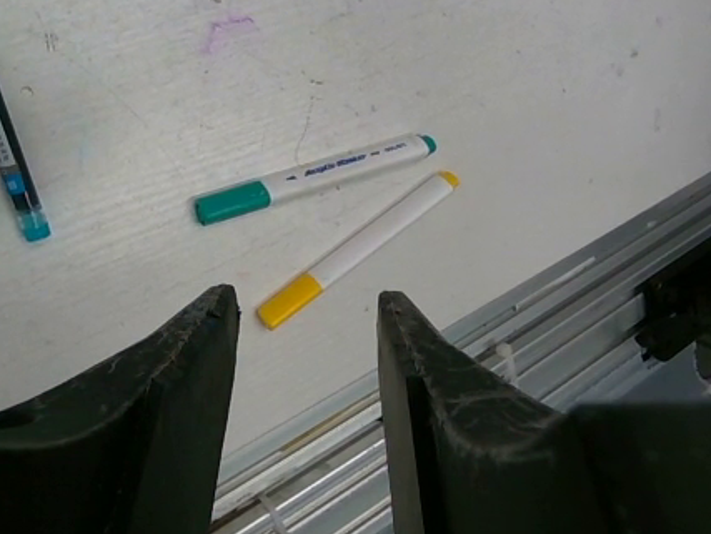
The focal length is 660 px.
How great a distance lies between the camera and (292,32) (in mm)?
277

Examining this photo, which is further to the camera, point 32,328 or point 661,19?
point 661,19

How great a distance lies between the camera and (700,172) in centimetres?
46.6

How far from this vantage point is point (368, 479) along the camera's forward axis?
0.380 metres

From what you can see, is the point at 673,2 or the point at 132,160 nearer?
the point at 132,160

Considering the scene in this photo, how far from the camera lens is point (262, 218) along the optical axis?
0.294 m

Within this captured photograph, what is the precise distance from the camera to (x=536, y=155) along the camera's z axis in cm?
37.5

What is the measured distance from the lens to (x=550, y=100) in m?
0.369

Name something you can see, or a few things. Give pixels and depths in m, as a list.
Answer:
- yellow-capped white pen [367,243]: 0.320 m
- teal-capped white pen [317,175]: 0.293 m

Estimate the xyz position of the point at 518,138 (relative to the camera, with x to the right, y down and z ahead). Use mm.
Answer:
(91, -72, 365)

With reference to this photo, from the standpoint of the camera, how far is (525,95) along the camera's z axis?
1.175 ft

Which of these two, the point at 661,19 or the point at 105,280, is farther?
the point at 661,19

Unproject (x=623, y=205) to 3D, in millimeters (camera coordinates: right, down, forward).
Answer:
(174, -41, 430)

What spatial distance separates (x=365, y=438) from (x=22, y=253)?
20.9 centimetres

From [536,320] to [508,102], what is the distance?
0.144 meters

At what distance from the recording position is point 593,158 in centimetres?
40.2

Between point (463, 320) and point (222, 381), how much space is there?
268 millimetres

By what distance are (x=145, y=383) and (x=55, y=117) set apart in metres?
0.183
